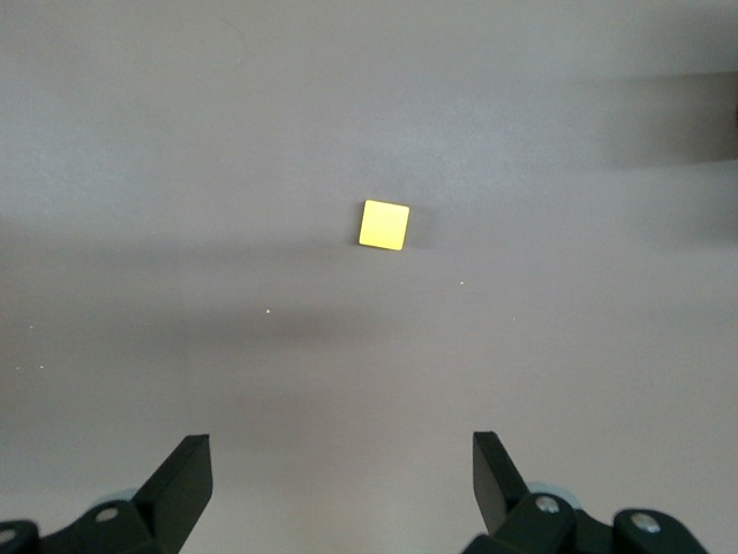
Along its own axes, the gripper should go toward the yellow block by 3.0cm to the right and 8.6cm up.
